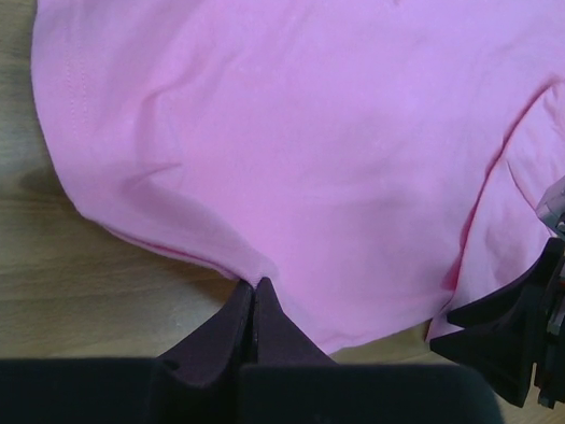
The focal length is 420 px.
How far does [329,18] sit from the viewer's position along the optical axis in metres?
0.30

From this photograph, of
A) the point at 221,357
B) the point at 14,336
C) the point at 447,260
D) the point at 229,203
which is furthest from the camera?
the point at 447,260

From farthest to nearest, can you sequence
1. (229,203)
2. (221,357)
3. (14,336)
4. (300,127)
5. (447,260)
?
1. (447,260)
2. (300,127)
3. (229,203)
4. (14,336)
5. (221,357)

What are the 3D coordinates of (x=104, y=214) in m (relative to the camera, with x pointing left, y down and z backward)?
(0.091, 0.001, -0.214)

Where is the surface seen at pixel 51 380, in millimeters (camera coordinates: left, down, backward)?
(18, 13, -31)

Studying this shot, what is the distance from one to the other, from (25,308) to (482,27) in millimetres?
426

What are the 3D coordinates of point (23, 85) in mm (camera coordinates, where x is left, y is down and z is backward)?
(126, -62, -203)

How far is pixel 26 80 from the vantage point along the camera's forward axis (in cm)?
20.4

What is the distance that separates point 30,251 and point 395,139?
0.26 m

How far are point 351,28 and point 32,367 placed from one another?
0.32 metres

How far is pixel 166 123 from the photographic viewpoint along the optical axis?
0.769 feet

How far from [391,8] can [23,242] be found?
302 mm

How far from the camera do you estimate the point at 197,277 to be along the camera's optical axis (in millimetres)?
254

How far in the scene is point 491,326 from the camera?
0.30m

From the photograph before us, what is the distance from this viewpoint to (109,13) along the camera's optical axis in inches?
8.66

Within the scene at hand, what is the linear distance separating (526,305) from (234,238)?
0.639 feet

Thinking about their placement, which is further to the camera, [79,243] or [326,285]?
[326,285]

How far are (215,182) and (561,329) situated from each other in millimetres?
232

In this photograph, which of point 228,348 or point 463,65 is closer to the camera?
point 228,348

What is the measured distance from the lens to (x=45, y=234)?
8.27 inches

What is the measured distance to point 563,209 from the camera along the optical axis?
245 millimetres

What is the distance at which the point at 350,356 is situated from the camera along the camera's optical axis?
0.32 meters

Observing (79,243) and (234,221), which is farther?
(234,221)
